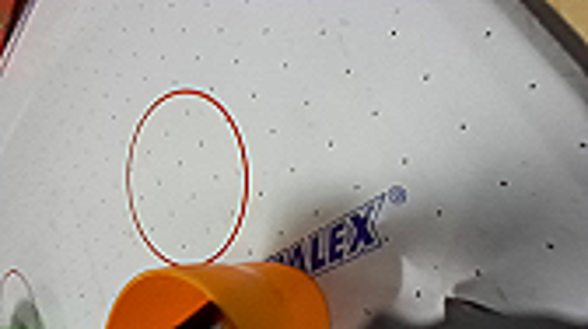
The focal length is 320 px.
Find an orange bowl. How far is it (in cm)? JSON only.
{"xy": [218, 295], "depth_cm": 11.1}
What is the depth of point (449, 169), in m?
0.129
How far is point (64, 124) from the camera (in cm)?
31.7
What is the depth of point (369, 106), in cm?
14.8
